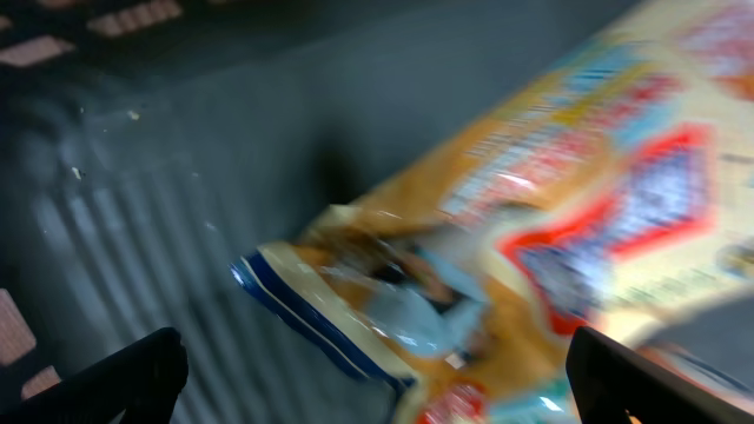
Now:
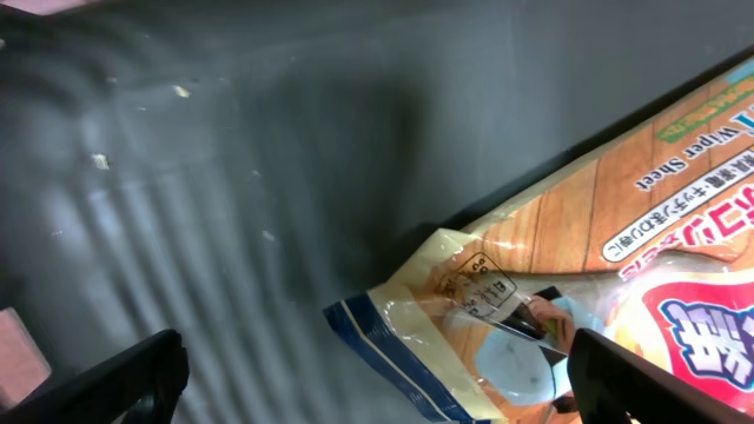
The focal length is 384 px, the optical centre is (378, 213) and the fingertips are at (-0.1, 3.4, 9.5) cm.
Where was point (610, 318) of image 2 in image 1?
[473, 269]
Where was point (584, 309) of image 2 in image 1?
[444, 261]
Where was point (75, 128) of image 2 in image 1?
[57, 150]
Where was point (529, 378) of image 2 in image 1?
[424, 329]
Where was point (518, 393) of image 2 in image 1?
[419, 345]
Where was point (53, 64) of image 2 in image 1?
[38, 102]
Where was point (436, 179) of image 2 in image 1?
[339, 172]
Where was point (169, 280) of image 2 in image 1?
[133, 269]
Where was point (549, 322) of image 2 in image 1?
[423, 276]
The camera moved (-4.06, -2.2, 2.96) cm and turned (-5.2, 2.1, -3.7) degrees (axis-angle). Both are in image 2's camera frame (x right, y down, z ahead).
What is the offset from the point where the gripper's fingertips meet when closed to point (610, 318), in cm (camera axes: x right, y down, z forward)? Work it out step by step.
In image 1: (473, 269)
Lens distortion: small
With the camera's turn undone = (473, 269) rotated by (5.2, -2.1, 3.7) degrees = (455, 239)
Parallax in x = 455 - 610 = -155 px
Pixels from centre = 455 - 378 = 77 px
Depth = (focal length * move right - pixels from centre * move ahead) / parallax = (384 * (-4.06) - 77 * 2.96) / (-155) = (-1559.04 - 227.92) / (-155) = -1786.96 / (-155) = 11.5 cm
Right of the camera ≈ 7.1 cm
Down from the camera ≈ 3.2 cm
Offset = (right, down, depth) - fingertips = (7.1, 3.2, 11.5) - (-0.1, 3.4, 9.5) = (7.2, -0.2, 2.0) cm
Would the fingertips close on that exact spot? no
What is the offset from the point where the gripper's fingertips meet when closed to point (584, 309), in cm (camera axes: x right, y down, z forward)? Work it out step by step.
In image 1: (444, 261)
Lens distortion: small
With the camera's turn undone = (444, 261) rotated by (5.2, -2.1, 3.7) degrees = (427, 229)
Parallax in x = 427 - 584 = -157 px
Pixels from centre = 427 - 378 = 49 px
Depth = (focal length * move right - pixels from centre * move ahead) / parallax = (384 * (-4.06) - 49 * 2.96) / (-157) = (-1559.04 - 145.04) / (-157) = -1704.08 / (-157) = 10.9 cm
Right of the camera = (x - centre x) * depth / focal length = (584 - 378) * 10.9 / 384 = 5.8 cm
Down from the camera = (y - centre y) * depth / focal length = (309 - 213) * 10.9 / 384 = 2.7 cm
Offset = (right, down, depth) - fingertips = (5.8, 2.7, 10.9) - (-0.1, 3.4, 9.5) = (5.9, -0.7, 1.4) cm
Would the fingertips close on that exact spot? no
